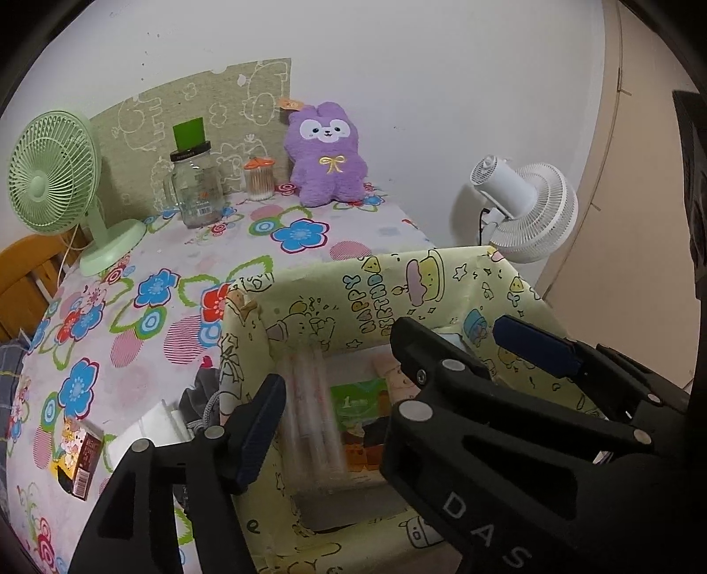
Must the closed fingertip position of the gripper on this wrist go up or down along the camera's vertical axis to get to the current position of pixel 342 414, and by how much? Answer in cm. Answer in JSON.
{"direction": "down", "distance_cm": 3.2}

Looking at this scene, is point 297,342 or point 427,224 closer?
point 297,342

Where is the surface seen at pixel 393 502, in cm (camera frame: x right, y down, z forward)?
(2.4, 12.7, 14.4)

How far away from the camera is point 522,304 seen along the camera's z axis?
16.4 cm

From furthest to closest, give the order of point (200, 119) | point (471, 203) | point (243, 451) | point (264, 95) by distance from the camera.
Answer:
point (471, 203) > point (264, 95) > point (200, 119) > point (243, 451)

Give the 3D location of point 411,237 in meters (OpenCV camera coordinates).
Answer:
(0.079, -0.102, 0.379)

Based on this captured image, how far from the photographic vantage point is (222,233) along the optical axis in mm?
383

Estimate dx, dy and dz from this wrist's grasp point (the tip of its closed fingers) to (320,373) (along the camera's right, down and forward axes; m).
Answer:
(-0.022, 0.006, 0.034)

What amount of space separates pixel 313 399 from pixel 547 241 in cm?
59.7

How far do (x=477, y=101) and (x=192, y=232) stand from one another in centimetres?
71.7

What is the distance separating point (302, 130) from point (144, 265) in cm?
35.0

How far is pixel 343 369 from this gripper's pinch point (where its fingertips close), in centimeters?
8.0

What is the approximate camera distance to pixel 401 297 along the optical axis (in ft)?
0.634

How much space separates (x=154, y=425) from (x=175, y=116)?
0.540m

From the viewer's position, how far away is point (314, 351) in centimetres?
18.5

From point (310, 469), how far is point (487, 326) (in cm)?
16.6

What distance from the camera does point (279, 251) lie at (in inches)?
13.52

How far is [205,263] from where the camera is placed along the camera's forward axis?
326 millimetres

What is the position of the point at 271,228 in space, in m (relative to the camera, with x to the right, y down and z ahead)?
(-0.130, -0.121, 0.388)

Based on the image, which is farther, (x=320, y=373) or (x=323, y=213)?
(x=323, y=213)

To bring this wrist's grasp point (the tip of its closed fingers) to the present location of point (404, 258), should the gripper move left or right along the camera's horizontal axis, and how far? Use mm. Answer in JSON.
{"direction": "right", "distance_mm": 32}

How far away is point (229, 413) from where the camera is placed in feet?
0.316

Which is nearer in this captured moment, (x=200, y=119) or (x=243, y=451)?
(x=243, y=451)

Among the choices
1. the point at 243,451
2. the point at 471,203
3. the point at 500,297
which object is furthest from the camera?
the point at 471,203

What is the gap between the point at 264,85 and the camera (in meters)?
0.367

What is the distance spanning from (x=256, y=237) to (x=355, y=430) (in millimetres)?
314

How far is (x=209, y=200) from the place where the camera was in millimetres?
376
